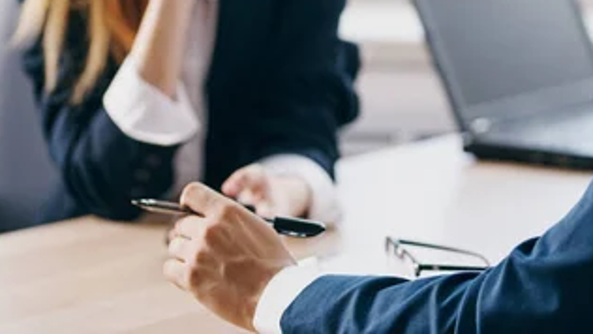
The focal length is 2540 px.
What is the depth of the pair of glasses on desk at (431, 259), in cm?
222.1
